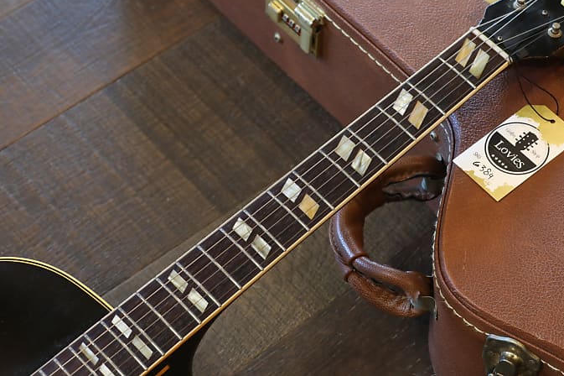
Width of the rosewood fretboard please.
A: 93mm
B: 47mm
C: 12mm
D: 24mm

B: 47mm

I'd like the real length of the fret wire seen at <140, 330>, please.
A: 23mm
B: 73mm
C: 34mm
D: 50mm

D: 50mm

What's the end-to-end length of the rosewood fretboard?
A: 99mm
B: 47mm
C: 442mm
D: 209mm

C: 442mm

